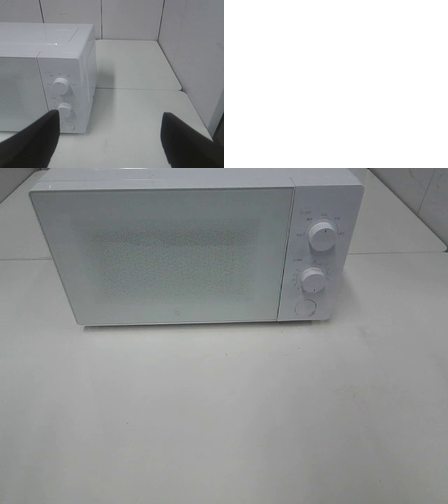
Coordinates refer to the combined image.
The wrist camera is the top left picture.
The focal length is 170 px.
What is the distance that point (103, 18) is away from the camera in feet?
3.36

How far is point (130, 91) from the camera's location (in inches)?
27.10

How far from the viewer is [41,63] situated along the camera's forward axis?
1.251ft

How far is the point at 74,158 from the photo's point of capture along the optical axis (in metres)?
0.45

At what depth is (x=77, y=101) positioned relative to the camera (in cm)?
43.4

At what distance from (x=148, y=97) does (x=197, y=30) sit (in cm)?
28.5

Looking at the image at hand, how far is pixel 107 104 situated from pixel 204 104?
0.31 meters

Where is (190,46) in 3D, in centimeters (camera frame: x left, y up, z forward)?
(-28.8, 11.4, 64.6)

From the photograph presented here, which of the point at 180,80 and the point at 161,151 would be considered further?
the point at 180,80

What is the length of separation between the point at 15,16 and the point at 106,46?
54.4cm

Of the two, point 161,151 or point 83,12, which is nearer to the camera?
point 161,151

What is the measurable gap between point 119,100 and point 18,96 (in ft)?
1.09

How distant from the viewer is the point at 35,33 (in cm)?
49.6

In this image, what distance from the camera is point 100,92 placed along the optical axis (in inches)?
26.70

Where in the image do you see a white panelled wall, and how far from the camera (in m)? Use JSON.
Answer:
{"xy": [133, 18], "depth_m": 1.024}

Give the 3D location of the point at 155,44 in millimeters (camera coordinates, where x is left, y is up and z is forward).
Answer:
(-267, 200, 1078)

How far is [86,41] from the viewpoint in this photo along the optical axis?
0.46m
